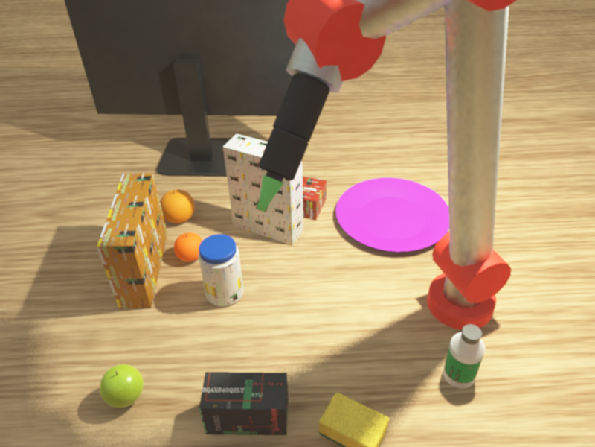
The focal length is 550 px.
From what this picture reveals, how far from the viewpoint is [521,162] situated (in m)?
1.412

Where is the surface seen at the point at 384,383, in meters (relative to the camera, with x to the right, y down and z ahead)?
(0.148, 0.273, 0.933)

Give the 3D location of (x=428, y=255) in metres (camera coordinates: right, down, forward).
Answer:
(0.279, 0.068, 1.164)

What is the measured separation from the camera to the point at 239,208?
1201 mm

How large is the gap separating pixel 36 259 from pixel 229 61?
61.5 cm

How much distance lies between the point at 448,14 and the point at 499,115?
16.4 cm

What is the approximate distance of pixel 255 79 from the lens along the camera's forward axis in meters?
1.294

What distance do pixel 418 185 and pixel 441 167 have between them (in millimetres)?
129

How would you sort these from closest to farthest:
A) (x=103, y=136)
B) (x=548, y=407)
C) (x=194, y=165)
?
(x=548, y=407) → (x=194, y=165) → (x=103, y=136)

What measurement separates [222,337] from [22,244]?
21.18 inches

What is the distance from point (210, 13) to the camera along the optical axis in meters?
1.196

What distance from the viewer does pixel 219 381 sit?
33.59 inches

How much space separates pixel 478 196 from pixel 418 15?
30.0 cm

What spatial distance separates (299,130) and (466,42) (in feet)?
0.732

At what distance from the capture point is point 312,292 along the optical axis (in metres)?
1.092

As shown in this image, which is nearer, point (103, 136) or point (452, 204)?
point (452, 204)

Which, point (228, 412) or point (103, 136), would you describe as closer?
point (228, 412)

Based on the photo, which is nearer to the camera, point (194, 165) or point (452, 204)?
point (452, 204)

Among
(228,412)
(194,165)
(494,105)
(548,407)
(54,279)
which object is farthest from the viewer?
(194,165)

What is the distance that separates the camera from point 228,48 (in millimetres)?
1247

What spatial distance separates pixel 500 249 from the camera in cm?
117.4

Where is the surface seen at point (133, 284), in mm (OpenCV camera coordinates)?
(-307, 114, 1022)

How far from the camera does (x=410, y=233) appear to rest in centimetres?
121.1
